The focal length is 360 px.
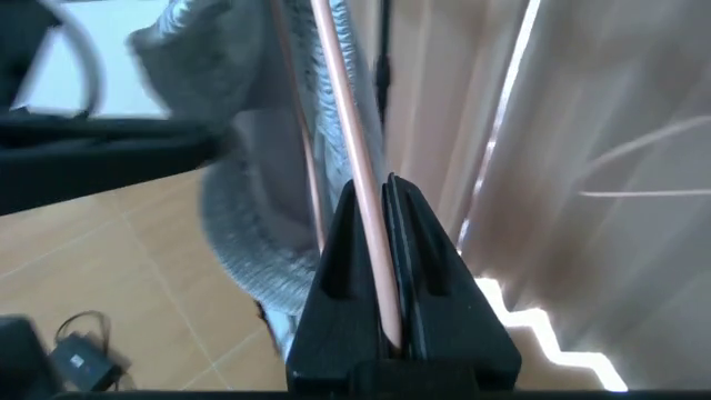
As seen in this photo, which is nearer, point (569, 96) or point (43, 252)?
point (569, 96)

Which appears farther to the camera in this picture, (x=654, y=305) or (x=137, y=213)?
(x=137, y=213)

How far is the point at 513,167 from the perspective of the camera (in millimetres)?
750

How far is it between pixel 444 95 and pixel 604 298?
574mm

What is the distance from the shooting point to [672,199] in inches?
22.73

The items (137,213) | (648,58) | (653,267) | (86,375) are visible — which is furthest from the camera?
(137,213)

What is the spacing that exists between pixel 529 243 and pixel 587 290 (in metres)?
0.162

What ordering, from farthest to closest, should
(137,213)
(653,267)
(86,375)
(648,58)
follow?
(137,213), (86,375), (653,267), (648,58)

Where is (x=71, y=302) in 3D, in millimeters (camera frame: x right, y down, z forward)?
(-929, 328, 1170)

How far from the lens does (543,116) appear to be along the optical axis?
632mm

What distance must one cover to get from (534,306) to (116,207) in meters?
1.528

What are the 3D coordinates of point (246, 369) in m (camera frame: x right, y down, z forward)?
(-0.306, 0.467, 1.009)

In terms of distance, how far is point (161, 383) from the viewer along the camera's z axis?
1005 mm

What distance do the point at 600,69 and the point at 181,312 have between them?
47.61 inches

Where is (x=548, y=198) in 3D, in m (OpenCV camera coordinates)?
(0.396, -0.008, 0.745)

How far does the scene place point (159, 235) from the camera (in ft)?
4.334

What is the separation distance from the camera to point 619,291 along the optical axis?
30.18 inches

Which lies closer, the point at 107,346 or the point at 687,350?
the point at 687,350

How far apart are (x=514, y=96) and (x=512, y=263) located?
0.487m

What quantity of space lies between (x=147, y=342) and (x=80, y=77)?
1009mm

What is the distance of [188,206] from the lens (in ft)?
4.598

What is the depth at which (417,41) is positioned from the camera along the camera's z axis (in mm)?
707

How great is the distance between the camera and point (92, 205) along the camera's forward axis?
1437mm
